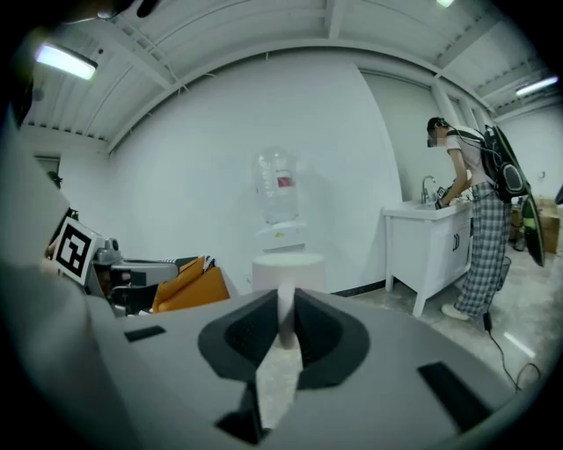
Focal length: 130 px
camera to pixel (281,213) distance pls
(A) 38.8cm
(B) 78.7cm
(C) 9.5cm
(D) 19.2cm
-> B
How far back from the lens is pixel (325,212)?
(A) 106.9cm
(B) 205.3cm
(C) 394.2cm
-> A
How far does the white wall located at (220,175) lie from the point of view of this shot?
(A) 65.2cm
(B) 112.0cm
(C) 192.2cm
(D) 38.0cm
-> B
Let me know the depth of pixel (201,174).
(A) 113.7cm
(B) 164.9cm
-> A
